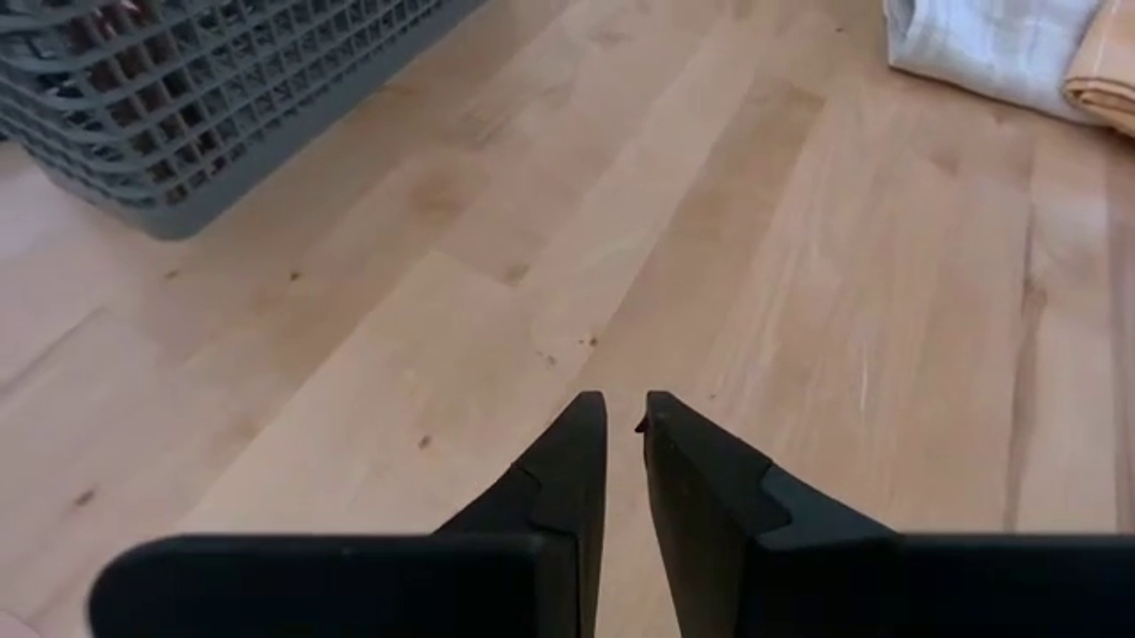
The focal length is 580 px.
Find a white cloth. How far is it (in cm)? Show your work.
Position in the image: (995, 46)
Opposite edges: (889, 62), (1070, 62)
Apparent size = 1070 - 889 = 181 px
Actual size ~ 12.9 cm
Depth = focal length * actual size / apparent size = 580 * 12.9 / 181 = 41.3 cm
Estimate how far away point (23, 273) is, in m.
0.248
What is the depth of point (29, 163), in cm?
27.8
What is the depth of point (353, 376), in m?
0.243
